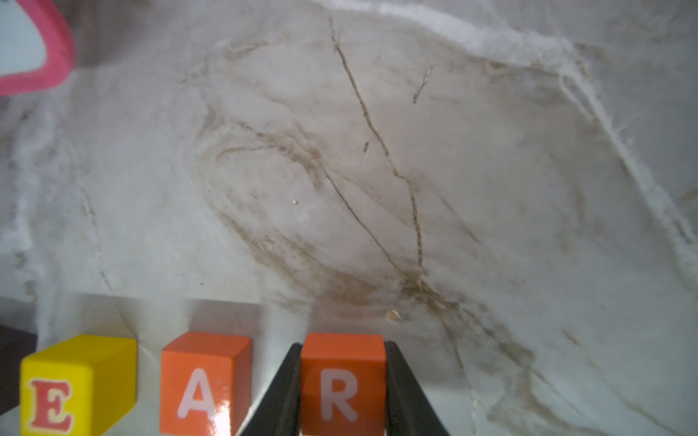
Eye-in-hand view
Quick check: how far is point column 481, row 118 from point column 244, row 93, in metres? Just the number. 0.097
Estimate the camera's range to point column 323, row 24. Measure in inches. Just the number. 4.0
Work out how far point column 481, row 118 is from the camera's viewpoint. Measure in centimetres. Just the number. 9.6
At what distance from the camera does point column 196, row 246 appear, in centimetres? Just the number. 10.6
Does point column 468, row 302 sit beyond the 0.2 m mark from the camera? No
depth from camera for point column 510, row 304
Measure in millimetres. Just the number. 96
